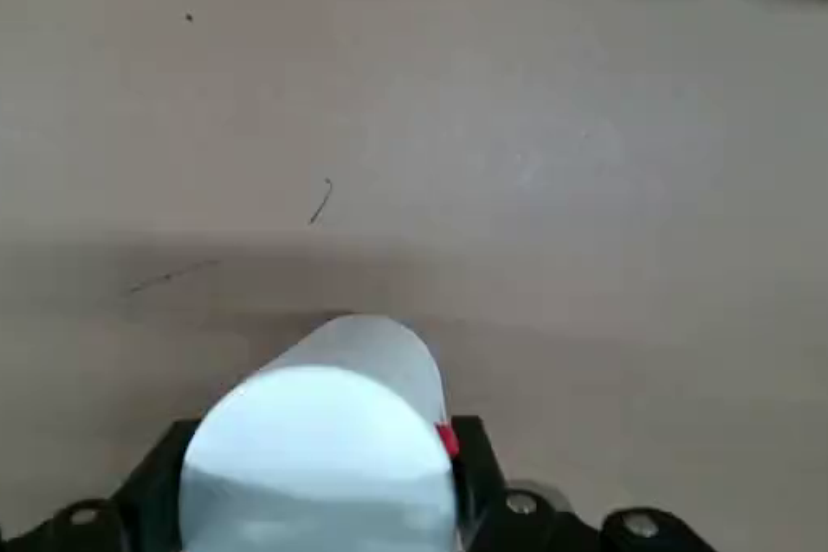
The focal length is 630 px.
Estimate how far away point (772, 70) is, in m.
0.252
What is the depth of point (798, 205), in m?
0.253
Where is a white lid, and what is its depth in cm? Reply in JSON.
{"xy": [318, 496], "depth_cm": 12.2}
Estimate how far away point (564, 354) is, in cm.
25.7
